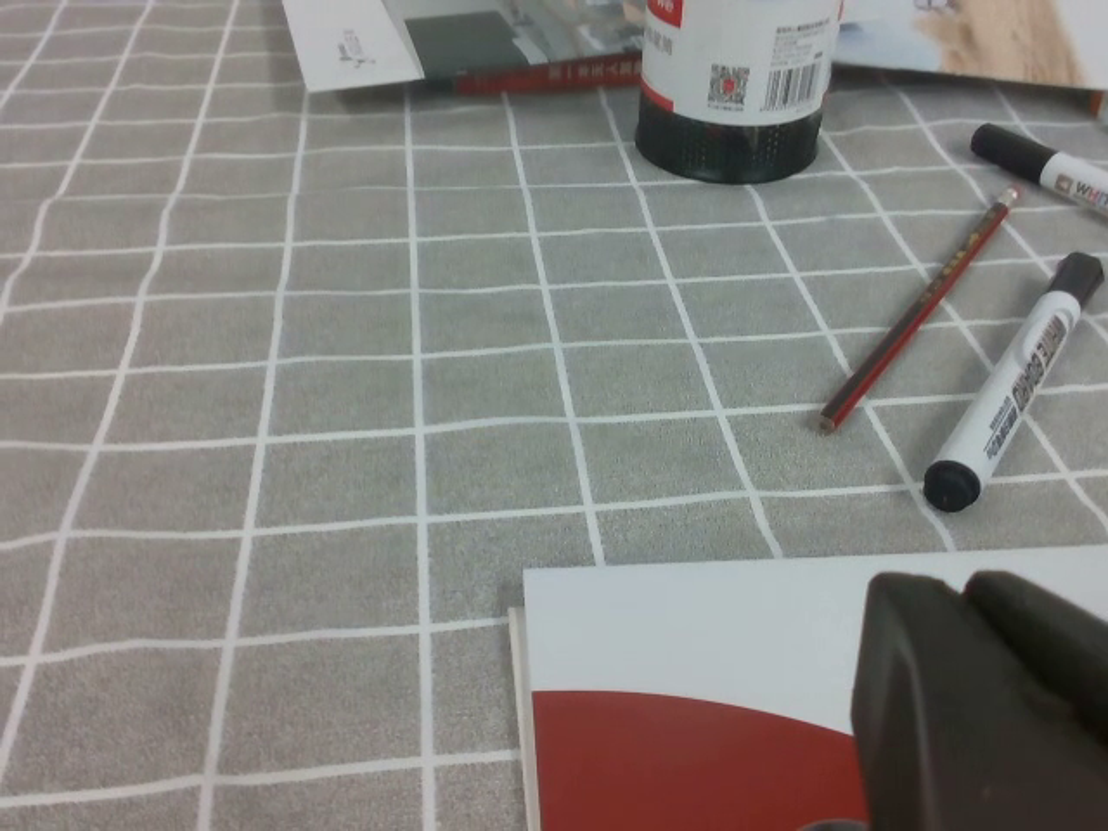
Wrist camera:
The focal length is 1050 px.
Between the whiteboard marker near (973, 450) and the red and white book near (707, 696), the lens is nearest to the red and white book.
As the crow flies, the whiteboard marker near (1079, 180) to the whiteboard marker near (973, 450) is 20.2 centimeters.
